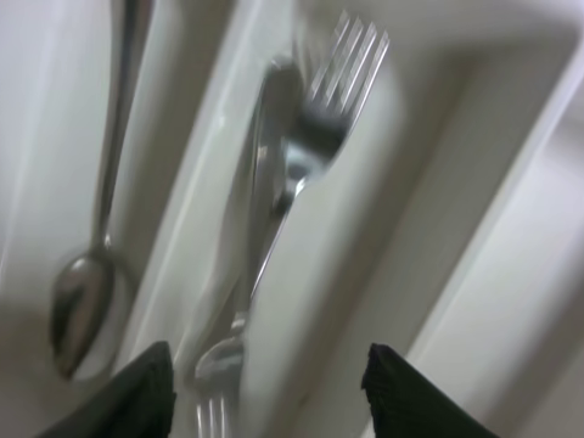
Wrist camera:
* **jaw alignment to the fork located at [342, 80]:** 32 millimetres right / 54 millimetres up
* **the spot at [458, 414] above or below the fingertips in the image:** below
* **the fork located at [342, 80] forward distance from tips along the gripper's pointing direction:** 110 millimetres
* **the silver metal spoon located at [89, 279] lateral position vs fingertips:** 88 millimetres left
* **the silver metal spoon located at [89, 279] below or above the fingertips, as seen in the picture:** above
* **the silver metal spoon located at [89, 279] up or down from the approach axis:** down
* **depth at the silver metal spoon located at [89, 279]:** 192 millimetres
